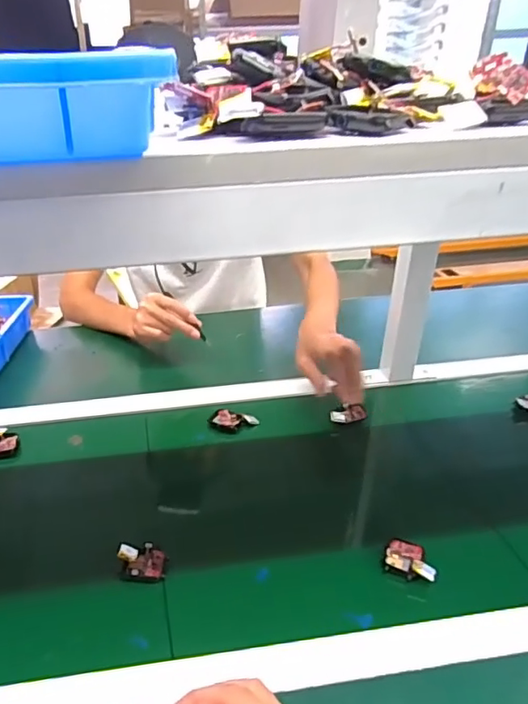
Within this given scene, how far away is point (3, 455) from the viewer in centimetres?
68.5

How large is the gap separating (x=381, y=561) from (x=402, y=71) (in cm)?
43.8

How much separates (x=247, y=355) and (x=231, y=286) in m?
0.150

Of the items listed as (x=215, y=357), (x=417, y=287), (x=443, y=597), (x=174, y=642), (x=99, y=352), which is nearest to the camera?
(x=174, y=642)

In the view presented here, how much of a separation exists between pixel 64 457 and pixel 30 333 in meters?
0.372

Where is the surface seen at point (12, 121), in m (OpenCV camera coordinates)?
(-0.111, -0.100, 0.232)

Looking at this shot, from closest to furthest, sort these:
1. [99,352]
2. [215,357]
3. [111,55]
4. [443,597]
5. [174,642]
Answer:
1. [111,55]
2. [174,642]
3. [443,597]
4. [99,352]
5. [215,357]

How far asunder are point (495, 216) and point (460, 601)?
37.9 cm

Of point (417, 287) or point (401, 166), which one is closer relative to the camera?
point (401, 166)

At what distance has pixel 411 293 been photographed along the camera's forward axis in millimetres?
805

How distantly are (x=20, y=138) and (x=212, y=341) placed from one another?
0.952 meters

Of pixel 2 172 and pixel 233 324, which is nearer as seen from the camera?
pixel 2 172

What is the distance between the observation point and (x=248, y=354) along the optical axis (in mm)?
1176

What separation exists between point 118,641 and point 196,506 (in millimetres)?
668

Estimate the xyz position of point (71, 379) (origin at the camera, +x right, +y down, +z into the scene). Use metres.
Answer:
(-0.333, 0.048, 0.896)

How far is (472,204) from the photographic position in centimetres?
33.0

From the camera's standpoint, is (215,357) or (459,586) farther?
(215,357)

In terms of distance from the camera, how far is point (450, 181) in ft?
1.055

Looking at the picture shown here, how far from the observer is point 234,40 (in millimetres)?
380

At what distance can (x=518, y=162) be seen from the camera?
34.1 cm

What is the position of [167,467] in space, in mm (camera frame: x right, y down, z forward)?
(-211, 248, 1132)

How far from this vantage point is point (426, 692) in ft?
1.466

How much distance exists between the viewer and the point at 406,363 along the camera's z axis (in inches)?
33.62
